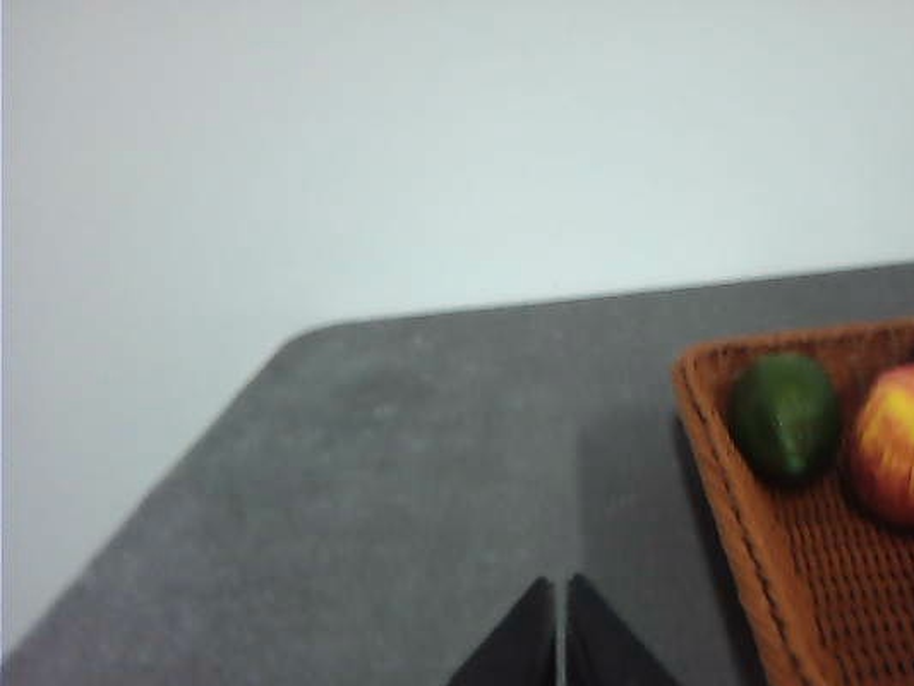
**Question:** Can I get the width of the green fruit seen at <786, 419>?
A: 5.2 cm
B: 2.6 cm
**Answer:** A

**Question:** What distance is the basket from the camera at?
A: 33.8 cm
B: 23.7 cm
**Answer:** A

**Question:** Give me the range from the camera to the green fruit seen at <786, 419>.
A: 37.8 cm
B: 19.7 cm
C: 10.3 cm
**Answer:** A

